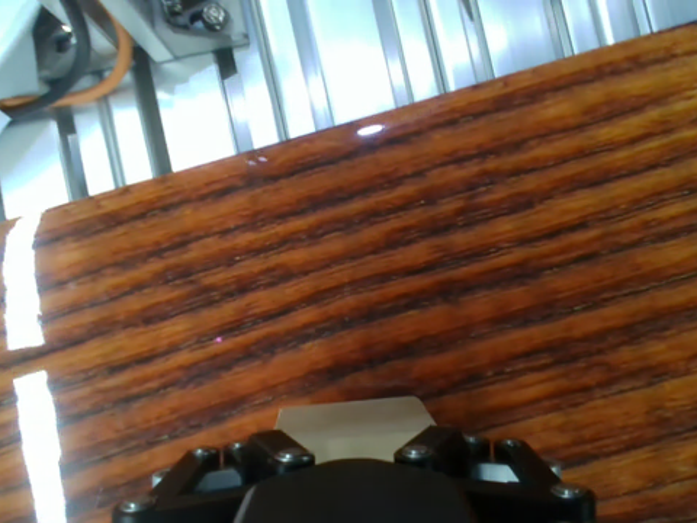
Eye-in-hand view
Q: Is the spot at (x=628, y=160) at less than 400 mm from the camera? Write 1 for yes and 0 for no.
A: 1
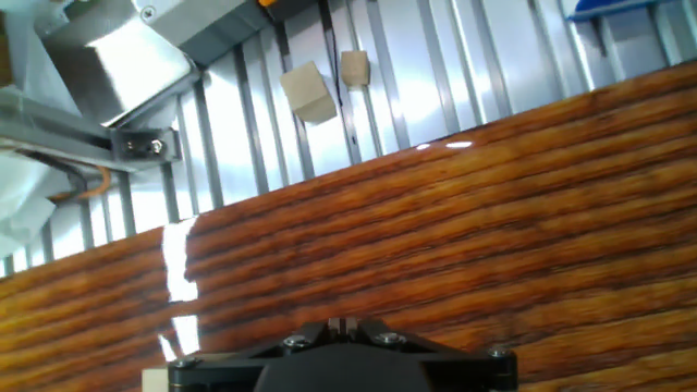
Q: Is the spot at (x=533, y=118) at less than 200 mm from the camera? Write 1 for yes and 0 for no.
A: 0
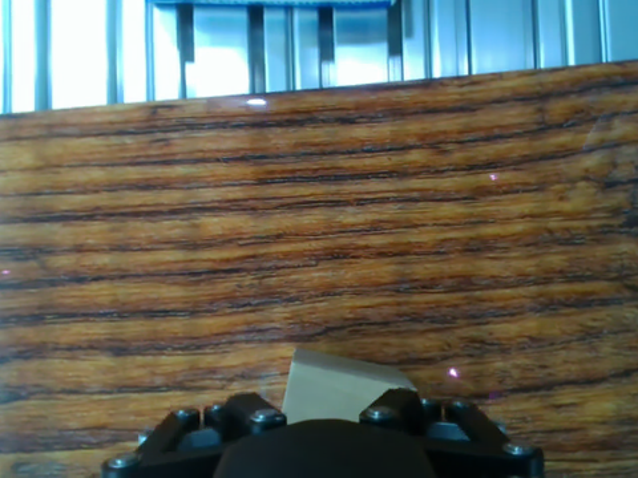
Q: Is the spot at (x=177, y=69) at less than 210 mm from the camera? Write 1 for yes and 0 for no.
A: 0
